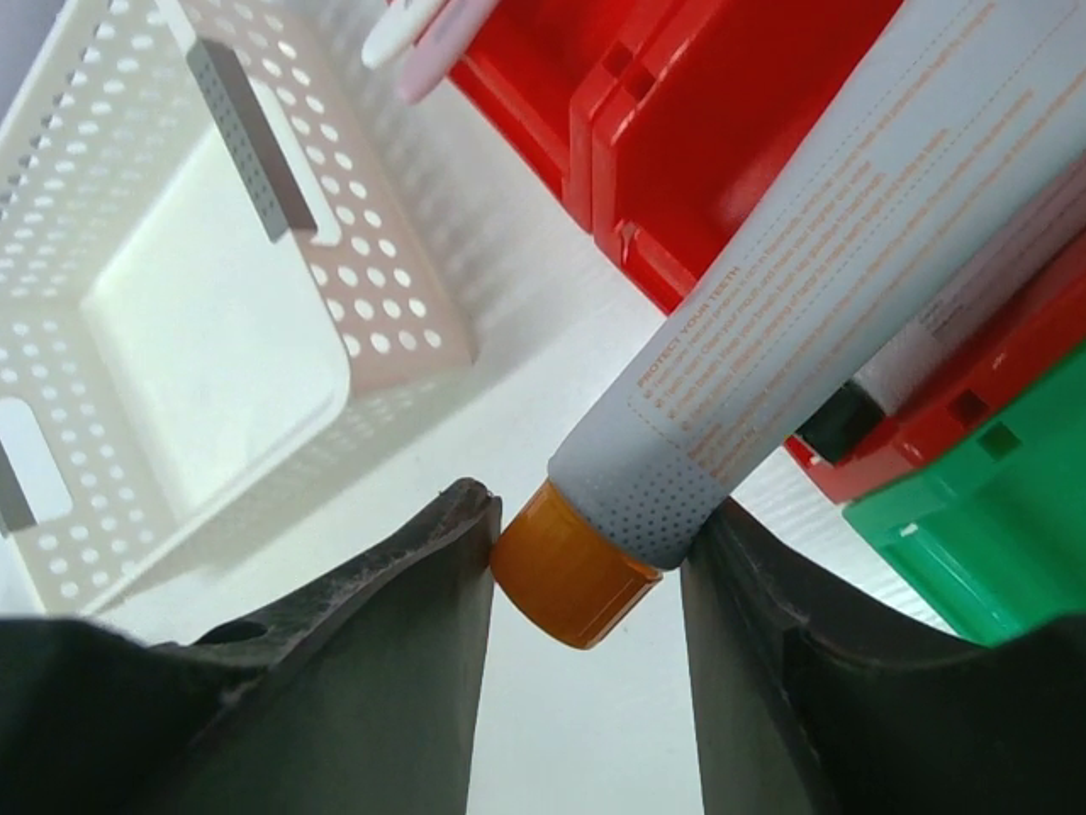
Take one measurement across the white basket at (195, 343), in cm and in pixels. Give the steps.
True size ≈ 24.7 cm
Edge pixels: (43, 52), (283, 524)
Size in pixels = sqrt((283 - 43)^2 + (524 - 52)^2) = 530 px
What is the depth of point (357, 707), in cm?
6.4
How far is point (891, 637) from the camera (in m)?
0.069
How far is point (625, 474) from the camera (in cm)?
12.4
